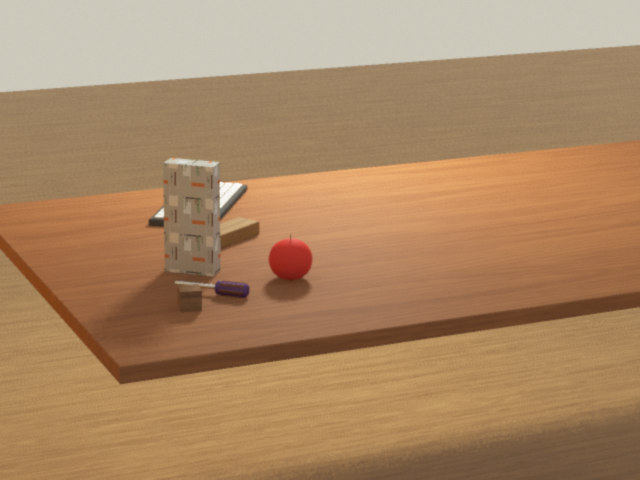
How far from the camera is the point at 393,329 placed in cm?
274.6

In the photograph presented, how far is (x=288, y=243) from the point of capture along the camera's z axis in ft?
9.667

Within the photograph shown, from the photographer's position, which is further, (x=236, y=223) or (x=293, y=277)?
(x=236, y=223)

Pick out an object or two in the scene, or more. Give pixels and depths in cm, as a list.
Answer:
- cube [189,298]: 279.7 cm
- screwdriver [224,288]: 287.2 cm

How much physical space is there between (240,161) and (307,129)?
606 mm

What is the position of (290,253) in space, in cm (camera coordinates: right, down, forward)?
(-5.2, 2.4, 293.3)

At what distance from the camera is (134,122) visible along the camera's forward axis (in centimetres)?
698.0

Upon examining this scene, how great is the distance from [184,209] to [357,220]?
1.617 feet

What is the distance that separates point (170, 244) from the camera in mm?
2992

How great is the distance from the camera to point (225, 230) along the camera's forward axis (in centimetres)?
316.9

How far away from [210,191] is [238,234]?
258 millimetres

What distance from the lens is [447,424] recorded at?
156.29 inches

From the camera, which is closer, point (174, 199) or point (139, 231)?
point (174, 199)

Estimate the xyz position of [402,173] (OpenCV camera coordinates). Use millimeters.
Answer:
(183, -148, 3705)

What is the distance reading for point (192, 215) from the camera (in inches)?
116.68

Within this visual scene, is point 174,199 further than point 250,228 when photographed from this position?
No

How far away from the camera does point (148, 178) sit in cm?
611.1

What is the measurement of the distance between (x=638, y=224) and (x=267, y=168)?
305.8cm
